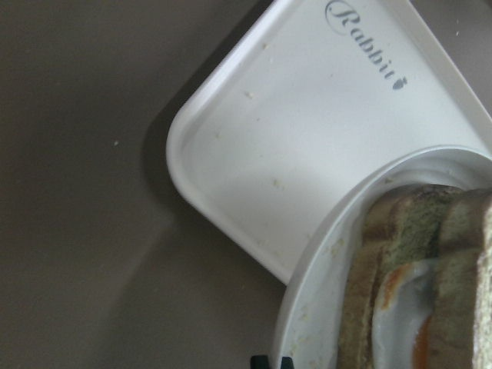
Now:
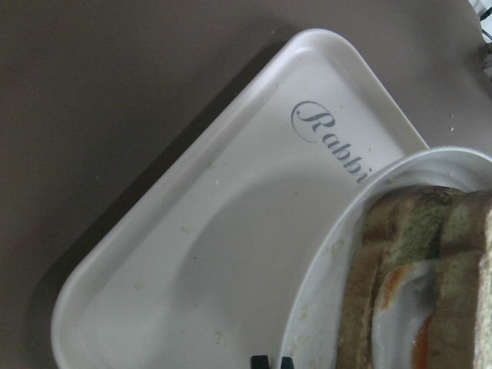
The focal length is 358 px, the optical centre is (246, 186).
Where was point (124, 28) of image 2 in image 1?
out of view
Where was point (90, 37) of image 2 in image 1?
out of view
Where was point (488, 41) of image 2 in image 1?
out of view
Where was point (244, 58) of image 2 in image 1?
out of view
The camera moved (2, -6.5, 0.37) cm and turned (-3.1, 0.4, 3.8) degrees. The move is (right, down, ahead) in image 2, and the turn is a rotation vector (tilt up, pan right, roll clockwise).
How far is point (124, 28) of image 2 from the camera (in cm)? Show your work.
Same point in image 1: out of view, so can't triangulate
Depth ≈ 18.4 cm
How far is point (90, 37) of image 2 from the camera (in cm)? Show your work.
Same point in image 1: out of view, so can't triangulate
Depth ≈ 17.6 cm
